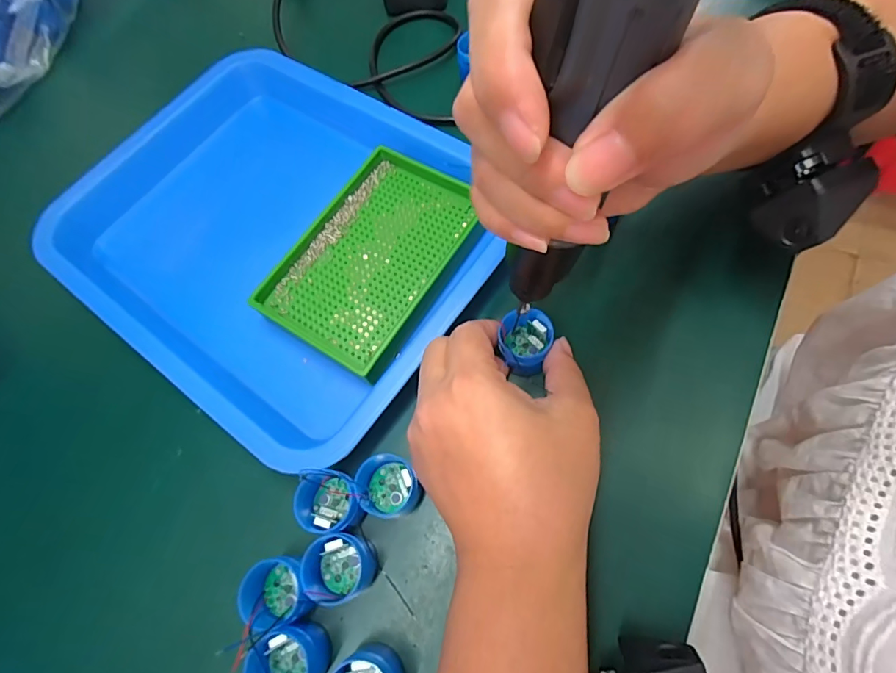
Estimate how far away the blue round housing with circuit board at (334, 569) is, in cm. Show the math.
Edge pixels: (300, 569), (378, 569)
Actual span ≈ 3.8 cm
Apparent span = 378 - 300 = 78 px
Focal length ≈ 460 px
Distance from the camera = focal length · actual span / apparent span = 460 · 3.8 / 78 = 22.4 cm
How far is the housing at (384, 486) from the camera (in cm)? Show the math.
Edge pixels: (356, 486), (421, 486)
Actual span ≈ 3.3 cm
Apparent span = 421 - 356 = 65 px
Distance from the camera = focal length · actual span / apparent span = 460 · 3.3 / 65 = 23.4 cm
